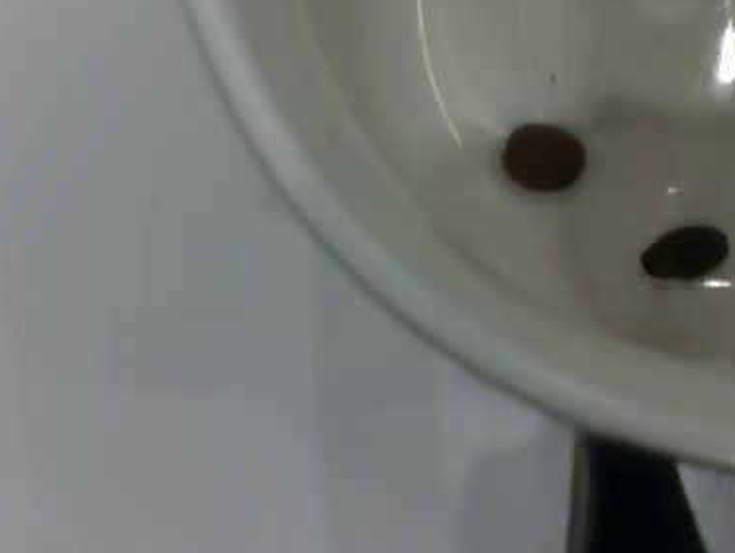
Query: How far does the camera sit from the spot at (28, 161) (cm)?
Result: 18.4cm.
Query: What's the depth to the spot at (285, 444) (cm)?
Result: It's roughly 17.7cm from the lens.
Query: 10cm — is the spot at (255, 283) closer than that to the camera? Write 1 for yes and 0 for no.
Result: 0
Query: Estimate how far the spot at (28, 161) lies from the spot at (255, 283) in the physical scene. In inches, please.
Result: Roughly 1.6in.
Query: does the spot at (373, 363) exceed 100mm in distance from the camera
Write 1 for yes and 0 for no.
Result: 1
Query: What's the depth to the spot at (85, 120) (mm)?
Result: Approximately 181mm.
